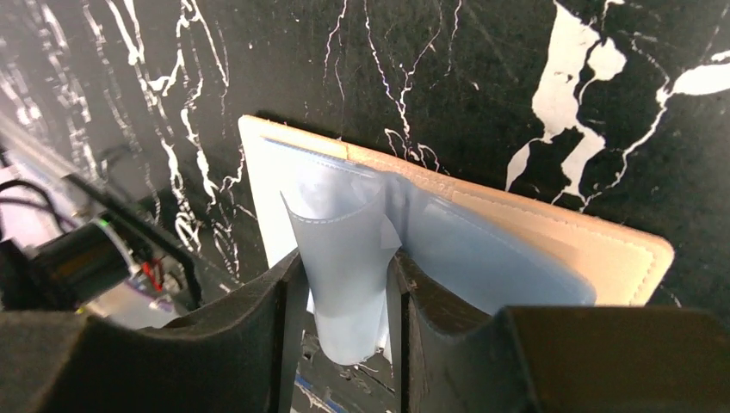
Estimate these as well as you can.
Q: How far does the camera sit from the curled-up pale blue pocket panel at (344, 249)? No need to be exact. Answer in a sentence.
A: From where the picture was taken, the curled-up pale blue pocket panel at (344, 249) is about 13 centimetres away.
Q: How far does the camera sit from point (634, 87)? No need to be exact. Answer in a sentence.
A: From where the picture was taken, point (634, 87) is about 8 centimetres away.
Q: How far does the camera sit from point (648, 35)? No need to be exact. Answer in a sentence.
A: From where the picture was taken, point (648, 35) is about 8 centimetres away.
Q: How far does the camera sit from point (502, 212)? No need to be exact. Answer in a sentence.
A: From where the picture was taken, point (502, 212) is about 12 centimetres away.
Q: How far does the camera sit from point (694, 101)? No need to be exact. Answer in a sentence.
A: From where the picture was taken, point (694, 101) is about 8 centimetres away.
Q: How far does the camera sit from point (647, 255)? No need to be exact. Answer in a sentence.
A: From where the picture was taken, point (647, 255) is about 10 centimetres away.
